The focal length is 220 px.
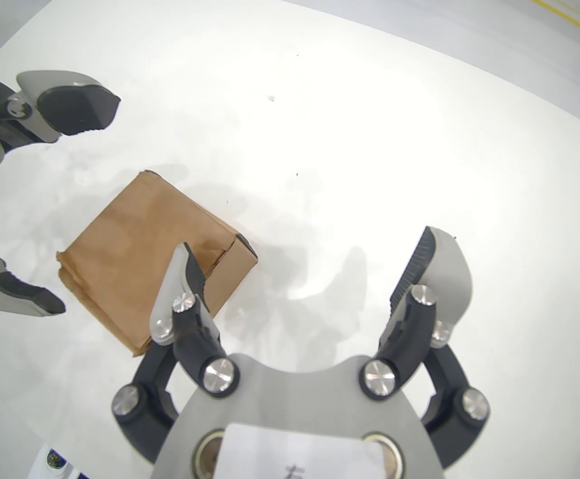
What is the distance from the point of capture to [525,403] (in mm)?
174

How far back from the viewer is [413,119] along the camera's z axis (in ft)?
0.844

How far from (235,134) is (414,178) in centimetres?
20.5

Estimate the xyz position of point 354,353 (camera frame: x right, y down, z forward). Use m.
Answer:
(0.049, 0.110, 0.185)

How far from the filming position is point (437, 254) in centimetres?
7.8

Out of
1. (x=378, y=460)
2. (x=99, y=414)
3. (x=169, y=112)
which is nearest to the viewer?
(x=378, y=460)

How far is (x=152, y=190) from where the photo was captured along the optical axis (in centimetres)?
12.7

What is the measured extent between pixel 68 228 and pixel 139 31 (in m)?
0.305

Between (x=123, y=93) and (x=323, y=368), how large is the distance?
15.41 inches

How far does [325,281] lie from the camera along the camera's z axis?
202mm

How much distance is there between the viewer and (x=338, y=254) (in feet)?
0.687

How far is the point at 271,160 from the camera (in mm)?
236

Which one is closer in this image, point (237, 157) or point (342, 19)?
point (237, 157)

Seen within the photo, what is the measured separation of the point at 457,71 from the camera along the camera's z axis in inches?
11.01

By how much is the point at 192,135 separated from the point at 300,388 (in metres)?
0.268

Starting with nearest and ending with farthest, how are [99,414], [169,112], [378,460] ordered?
[378,460] < [99,414] < [169,112]

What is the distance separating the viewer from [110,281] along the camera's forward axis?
109 mm

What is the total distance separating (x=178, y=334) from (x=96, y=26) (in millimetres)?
509

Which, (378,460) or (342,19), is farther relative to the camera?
(342,19)

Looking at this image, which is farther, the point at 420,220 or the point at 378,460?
the point at 420,220

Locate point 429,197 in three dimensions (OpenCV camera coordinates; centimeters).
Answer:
(13.9, -3.0, 22.9)

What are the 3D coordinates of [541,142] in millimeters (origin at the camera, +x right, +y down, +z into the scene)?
(302, -104, 254)

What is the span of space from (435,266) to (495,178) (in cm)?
24.4
